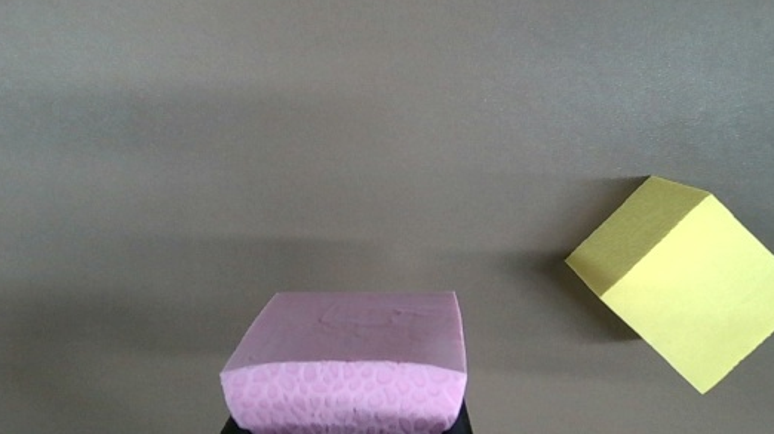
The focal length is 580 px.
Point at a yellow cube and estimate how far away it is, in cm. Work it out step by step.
Location: (670, 261)
Edge pixels: (636, 331), (742, 225)
Span in the image = sqrt((742 - 636)**2 + (331 - 225)**2) = 150 px
Actual span ~ 5.9 cm
Distance = focal length * actual span / span in the image = 580 * 5.9 / 150 = 22.8 cm
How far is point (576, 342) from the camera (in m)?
0.298
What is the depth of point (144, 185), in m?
0.291
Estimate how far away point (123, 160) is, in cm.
28.9
